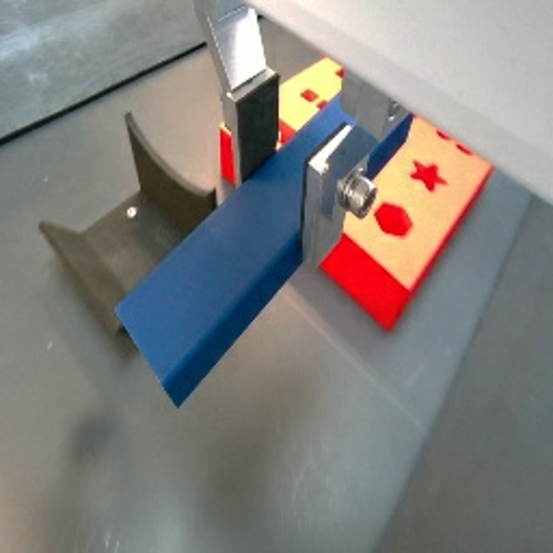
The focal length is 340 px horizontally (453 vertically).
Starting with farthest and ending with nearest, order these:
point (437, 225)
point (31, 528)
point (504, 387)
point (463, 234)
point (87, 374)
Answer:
point (463, 234) > point (437, 225) > point (87, 374) > point (504, 387) > point (31, 528)

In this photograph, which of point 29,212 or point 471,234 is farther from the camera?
point 471,234

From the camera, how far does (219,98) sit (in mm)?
478

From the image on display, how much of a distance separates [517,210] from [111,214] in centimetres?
46.2

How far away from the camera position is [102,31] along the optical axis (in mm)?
460

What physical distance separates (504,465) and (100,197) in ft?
1.300

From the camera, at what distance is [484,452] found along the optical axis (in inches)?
8.59

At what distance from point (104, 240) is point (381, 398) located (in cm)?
27.6

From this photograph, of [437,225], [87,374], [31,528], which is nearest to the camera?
[31,528]

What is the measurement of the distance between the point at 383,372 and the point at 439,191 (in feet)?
0.486

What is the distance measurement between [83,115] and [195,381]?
1.374 ft

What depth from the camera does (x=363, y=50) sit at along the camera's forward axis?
0.070m

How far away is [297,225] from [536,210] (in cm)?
37.9

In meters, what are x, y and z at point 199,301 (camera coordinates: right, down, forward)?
(-0.027, 0.007, 0.131)

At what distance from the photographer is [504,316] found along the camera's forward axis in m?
0.296

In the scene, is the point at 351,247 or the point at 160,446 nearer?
the point at 160,446

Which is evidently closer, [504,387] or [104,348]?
[504,387]

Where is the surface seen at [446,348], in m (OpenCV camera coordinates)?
(0.158, 0.049, 0.300)

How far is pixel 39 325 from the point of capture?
0.287 m

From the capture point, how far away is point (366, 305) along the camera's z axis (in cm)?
31.0

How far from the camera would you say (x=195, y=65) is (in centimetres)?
51.7

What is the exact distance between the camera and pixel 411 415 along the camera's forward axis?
0.879 ft

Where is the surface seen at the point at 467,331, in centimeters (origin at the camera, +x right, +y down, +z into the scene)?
(18.3, 3.8, 31.0)
